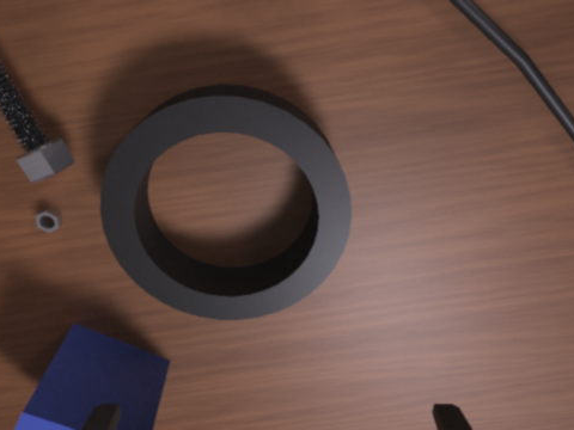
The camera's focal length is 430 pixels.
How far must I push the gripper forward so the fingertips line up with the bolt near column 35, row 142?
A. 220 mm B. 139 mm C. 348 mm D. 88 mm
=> D.
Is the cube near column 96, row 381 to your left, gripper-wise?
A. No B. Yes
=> B.
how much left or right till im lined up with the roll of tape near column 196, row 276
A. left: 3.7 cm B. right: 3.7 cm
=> A.
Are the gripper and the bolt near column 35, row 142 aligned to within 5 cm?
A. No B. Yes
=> A.
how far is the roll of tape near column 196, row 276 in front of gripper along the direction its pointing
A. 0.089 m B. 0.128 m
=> A.
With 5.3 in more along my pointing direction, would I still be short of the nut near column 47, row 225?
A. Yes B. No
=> B.
